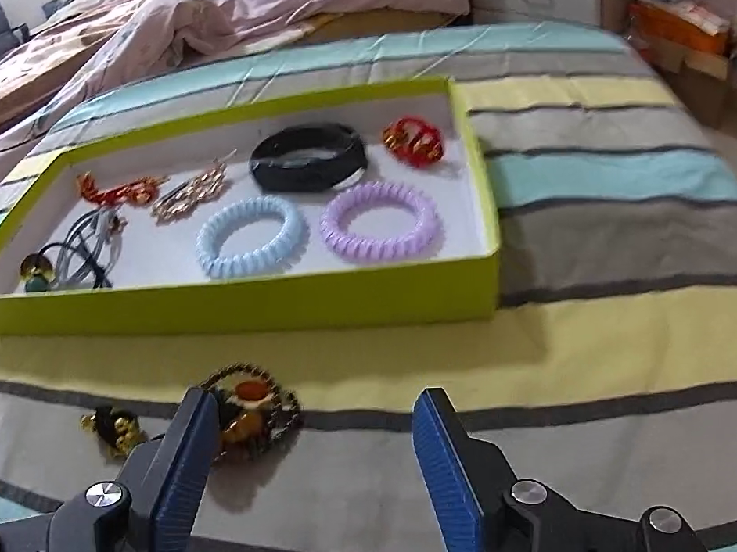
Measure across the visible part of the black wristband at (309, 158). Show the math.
Actual size ≈ 6.2 cm
Endpoints: (250, 163), (365, 154)
Size in the image = √((365 − 250)² + (163 − 154)²) = 115 px
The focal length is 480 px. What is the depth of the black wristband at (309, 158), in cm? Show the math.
Depth = focal length × actual size ÷ size in the image = 480 × 6.2 ÷ 115 = 25.9 cm
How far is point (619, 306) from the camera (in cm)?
16.0
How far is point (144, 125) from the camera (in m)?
0.392
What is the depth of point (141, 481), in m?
0.081
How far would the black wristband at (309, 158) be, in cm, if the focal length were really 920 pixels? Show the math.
Depth = focal length × actual size ÷ size in the image = 920 × 6.2 ÷ 115 = 49.6 cm
